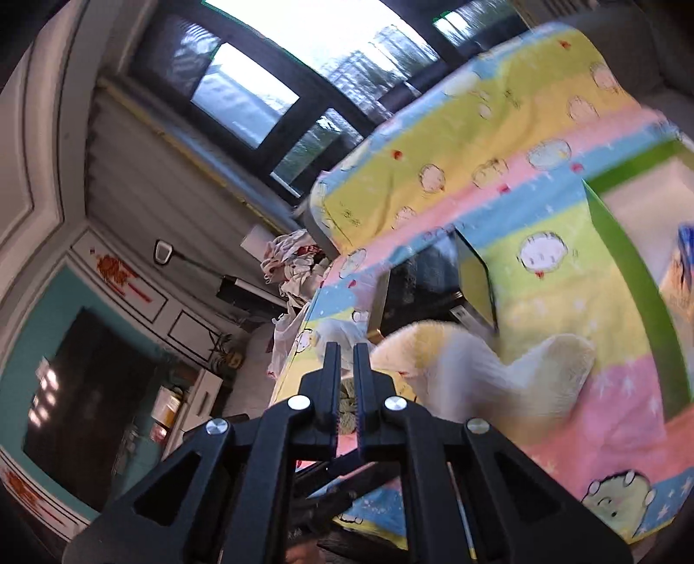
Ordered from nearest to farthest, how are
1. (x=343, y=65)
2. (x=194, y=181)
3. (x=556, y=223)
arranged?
1. (x=556, y=223)
2. (x=343, y=65)
3. (x=194, y=181)

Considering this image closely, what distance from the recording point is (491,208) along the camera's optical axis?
426 mm

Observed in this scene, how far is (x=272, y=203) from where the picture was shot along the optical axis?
1390 millimetres

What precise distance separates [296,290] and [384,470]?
83.4 centimetres

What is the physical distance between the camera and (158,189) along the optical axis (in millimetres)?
1330

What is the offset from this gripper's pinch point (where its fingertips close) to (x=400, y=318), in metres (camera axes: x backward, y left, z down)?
(-0.178, -0.059, 0.004)

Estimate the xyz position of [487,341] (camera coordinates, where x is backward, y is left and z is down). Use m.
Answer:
(-0.288, -0.169, 0.070)

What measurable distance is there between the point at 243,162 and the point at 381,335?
1484 millimetres

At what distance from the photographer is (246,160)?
4.545 feet

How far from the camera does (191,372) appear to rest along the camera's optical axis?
1.952m

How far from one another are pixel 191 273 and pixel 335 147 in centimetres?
159.7

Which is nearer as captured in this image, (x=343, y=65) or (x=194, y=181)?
(x=343, y=65)

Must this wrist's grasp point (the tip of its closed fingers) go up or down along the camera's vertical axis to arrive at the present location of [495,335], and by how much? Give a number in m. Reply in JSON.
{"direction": "down", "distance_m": 0.026}

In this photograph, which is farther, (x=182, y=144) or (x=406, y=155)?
(x=182, y=144)

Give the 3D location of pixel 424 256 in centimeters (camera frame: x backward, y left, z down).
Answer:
(-33.8, -10.0, -3.6)

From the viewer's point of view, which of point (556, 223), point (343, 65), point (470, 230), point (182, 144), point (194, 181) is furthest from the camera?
point (194, 181)

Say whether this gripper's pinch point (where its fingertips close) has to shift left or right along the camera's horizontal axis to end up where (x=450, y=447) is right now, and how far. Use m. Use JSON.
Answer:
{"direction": "right", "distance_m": 0.030}

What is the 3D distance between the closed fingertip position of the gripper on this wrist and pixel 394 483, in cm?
23.2

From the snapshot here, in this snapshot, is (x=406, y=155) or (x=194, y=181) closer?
(x=406, y=155)

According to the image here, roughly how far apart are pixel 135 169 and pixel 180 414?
1.857 m

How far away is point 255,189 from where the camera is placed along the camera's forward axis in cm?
131.6

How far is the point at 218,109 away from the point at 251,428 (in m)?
1.706

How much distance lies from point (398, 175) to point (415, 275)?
0.418 m

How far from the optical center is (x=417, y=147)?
587mm

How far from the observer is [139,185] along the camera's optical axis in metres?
1.307

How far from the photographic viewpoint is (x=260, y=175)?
1.453m

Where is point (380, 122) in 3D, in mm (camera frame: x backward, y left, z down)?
(-1193, -166, -838)
